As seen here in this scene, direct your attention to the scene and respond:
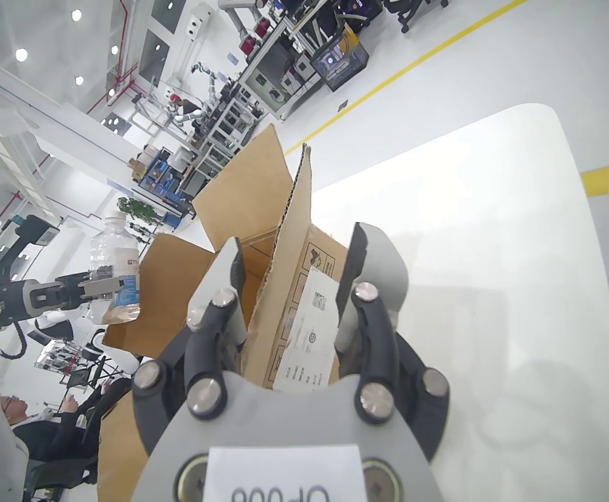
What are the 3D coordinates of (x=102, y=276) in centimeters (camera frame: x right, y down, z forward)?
(-29.4, 5.2, 33.7)

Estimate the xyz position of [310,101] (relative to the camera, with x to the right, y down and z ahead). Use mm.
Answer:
(197, -1992, 3162)

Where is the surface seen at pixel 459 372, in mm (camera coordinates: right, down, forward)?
(168, 134, 221)

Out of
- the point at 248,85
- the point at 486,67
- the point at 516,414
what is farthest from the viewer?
the point at 248,85

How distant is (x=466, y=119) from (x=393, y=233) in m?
1.183

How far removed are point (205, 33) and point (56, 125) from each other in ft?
12.394

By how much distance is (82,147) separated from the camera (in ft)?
15.383

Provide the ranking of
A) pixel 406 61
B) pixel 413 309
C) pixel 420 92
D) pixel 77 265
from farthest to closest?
pixel 77 265 > pixel 406 61 > pixel 420 92 > pixel 413 309

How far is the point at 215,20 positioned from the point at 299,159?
4735 millimetres

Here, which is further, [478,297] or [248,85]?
[248,85]

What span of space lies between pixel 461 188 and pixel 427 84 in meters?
1.622

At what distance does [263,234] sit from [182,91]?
7.085 m

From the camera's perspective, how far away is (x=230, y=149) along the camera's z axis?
205.41 inches

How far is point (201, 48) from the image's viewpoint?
5.064 meters

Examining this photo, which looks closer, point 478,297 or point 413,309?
point 478,297

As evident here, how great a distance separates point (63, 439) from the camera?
1.197m

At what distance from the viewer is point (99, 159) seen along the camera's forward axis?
486.7 centimetres

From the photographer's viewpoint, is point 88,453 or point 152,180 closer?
point 88,453

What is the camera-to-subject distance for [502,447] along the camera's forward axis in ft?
0.559

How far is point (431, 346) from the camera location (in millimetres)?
253

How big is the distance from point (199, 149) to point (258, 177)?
581.2cm

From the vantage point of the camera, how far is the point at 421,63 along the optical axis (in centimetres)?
159.0

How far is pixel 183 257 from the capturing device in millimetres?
460
